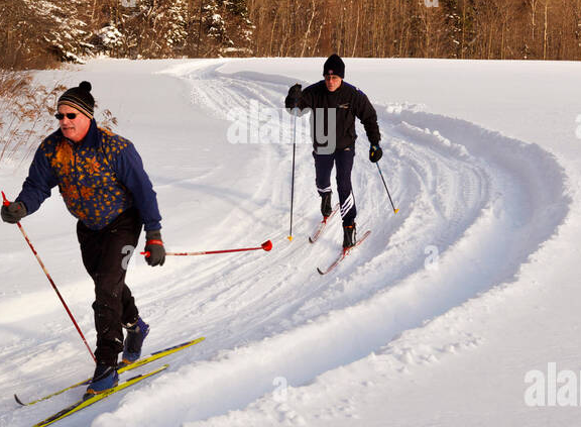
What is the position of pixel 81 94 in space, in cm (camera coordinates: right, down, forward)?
(-137, -78, 476)

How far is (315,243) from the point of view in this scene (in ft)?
26.9

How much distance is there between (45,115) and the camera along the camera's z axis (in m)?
16.1

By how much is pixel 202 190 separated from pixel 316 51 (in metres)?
62.8

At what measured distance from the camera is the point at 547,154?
39.6 ft

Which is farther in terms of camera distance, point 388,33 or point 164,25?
point 388,33

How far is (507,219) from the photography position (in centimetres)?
881

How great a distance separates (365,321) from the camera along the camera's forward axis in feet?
19.0

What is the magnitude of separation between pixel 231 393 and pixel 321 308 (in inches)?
65.2

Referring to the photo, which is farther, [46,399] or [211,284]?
[211,284]

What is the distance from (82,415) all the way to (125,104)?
17291mm

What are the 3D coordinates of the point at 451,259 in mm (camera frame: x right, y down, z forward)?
(1581, 451, 7257)

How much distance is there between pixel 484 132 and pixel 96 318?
11.6 m

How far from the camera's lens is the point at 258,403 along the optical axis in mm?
4277

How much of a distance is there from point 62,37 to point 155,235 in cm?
2843

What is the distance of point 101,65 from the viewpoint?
1494 inches

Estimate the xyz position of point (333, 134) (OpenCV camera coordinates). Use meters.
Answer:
(0.50, -0.92, 8.50)

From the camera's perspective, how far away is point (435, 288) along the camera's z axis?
654cm

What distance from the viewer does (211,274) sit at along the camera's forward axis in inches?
282

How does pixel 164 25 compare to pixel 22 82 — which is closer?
pixel 22 82

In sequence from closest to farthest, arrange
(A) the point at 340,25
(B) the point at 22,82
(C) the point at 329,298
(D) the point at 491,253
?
(C) the point at 329,298
(D) the point at 491,253
(B) the point at 22,82
(A) the point at 340,25

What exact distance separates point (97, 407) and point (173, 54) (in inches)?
2216

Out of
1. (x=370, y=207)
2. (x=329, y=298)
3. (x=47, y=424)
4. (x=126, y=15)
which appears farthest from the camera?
(x=126, y=15)
